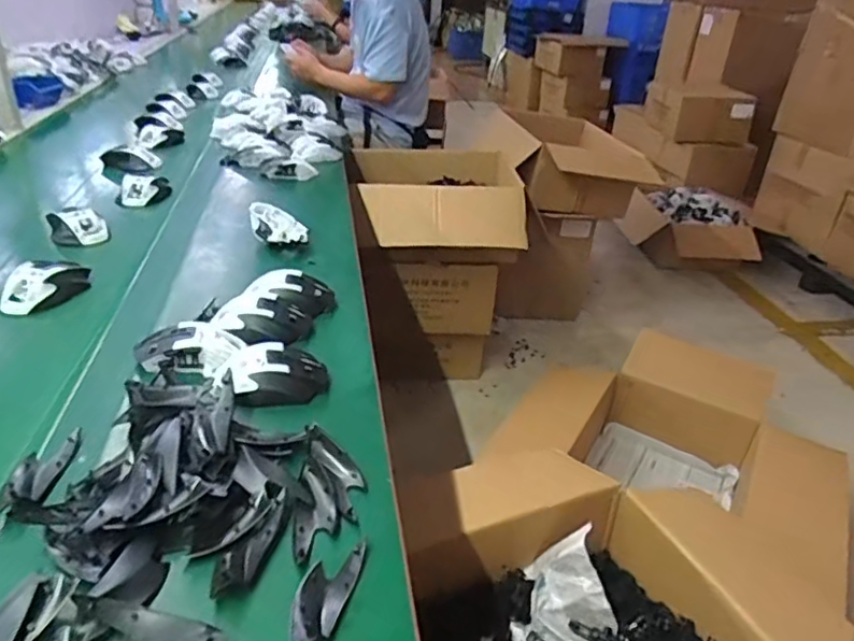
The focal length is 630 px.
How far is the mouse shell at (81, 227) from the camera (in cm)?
92.0
